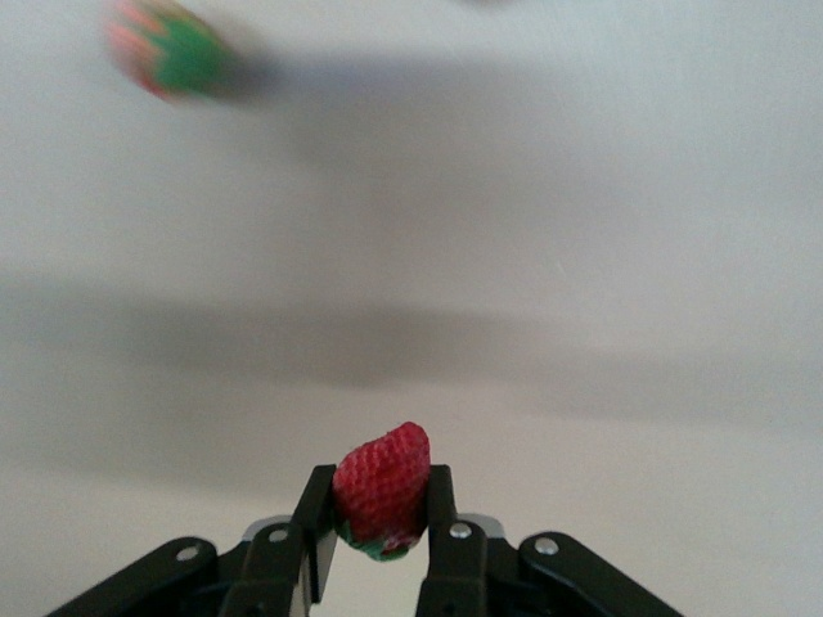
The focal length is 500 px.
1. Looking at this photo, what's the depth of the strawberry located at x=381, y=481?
139 millimeters
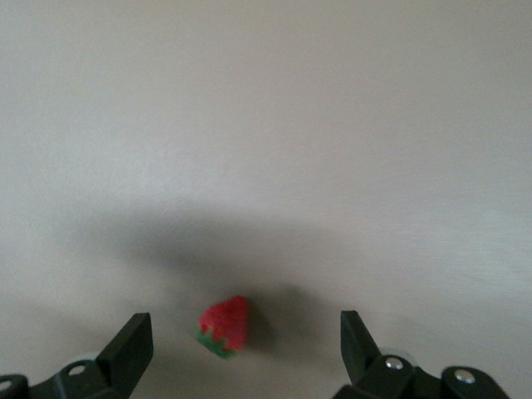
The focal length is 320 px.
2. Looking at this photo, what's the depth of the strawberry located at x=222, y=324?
192 millimeters
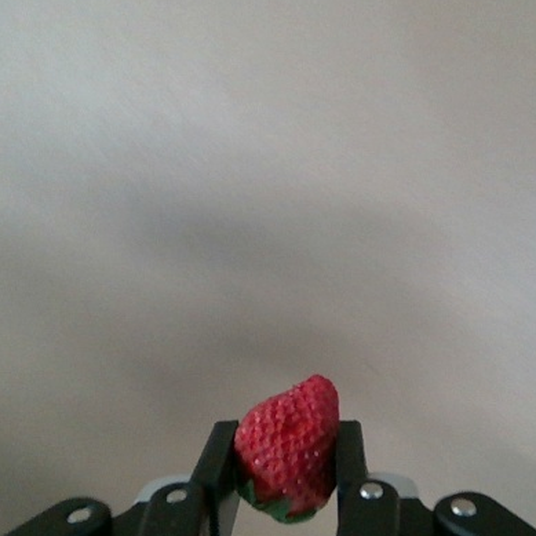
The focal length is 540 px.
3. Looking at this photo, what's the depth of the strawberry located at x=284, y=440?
139 millimeters
